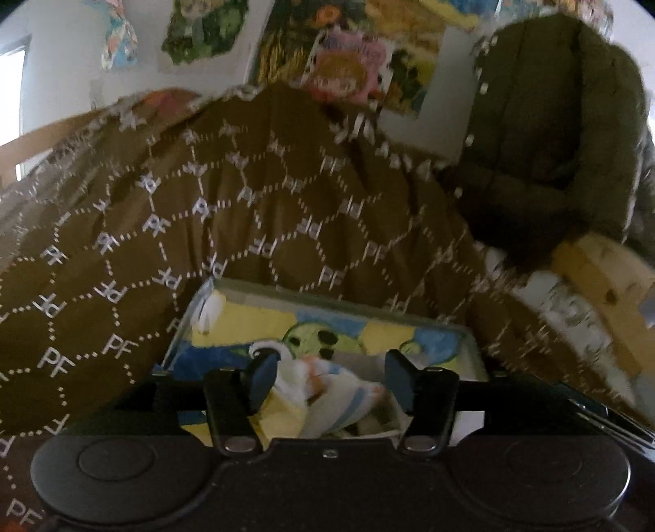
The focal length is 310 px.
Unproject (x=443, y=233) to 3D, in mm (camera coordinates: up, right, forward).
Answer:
(81, 179, 468)

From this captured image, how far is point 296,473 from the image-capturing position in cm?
5.1

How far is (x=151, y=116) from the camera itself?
1.953ft

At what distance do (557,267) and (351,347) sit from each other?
480 mm

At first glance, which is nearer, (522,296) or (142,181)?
(142,181)

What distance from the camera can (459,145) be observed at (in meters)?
0.888

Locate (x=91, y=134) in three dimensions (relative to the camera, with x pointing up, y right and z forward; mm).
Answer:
(333, -530, 461)

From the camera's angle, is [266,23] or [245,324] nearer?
[245,324]

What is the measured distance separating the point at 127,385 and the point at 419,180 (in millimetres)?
535

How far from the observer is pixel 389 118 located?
0.839 metres

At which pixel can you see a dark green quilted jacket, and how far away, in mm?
[553,135], 465 mm

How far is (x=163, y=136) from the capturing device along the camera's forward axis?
42.8cm

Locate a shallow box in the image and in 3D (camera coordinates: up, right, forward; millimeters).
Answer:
[326,336], at (-64, -6, 376)

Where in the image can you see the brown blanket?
(205, 213)

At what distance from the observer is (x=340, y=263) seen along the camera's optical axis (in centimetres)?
42.3

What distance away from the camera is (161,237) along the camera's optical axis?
1.142 ft

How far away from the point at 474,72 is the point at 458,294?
80.4 cm

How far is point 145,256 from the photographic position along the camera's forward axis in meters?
0.329

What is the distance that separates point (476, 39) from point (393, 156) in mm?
656

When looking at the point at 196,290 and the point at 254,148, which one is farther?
the point at 254,148
